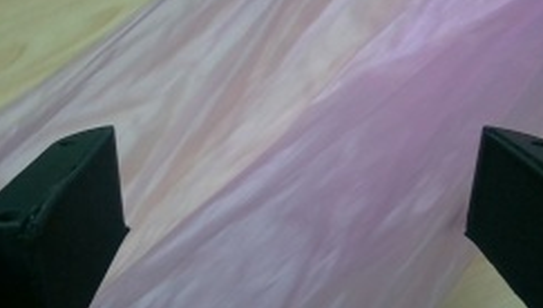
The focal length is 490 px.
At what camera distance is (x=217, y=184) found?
0.186 m

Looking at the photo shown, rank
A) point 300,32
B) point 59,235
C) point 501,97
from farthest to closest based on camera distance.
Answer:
1. point 300,32
2. point 501,97
3. point 59,235

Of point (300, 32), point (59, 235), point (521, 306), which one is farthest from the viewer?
point (300, 32)

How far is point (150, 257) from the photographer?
0.577 ft

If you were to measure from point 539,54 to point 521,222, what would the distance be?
0.141m

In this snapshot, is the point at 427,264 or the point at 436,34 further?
the point at 436,34

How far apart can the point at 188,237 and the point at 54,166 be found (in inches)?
3.86

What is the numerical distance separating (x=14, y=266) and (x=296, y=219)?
11.9 centimetres

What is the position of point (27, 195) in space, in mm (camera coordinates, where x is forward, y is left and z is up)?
(74, 38, -6)

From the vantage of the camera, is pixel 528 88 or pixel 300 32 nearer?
pixel 528 88

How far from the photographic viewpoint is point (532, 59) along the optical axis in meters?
0.201

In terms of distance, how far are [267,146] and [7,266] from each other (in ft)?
0.432

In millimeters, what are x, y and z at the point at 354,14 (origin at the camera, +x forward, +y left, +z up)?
(224, -38, 64)

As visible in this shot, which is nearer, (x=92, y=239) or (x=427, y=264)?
(x=92, y=239)

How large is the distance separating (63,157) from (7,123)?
0.150 meters

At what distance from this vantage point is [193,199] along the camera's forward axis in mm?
185

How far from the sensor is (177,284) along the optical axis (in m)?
0.170

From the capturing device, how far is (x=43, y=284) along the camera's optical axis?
70 millimetres

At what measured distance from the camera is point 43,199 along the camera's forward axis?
0.073 m

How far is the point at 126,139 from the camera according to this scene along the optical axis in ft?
0.663

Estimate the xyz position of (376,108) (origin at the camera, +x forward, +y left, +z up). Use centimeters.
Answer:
(19.7, -4.2, 1.8)

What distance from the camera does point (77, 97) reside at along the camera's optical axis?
0.216 metres

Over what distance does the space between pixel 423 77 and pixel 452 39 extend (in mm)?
25
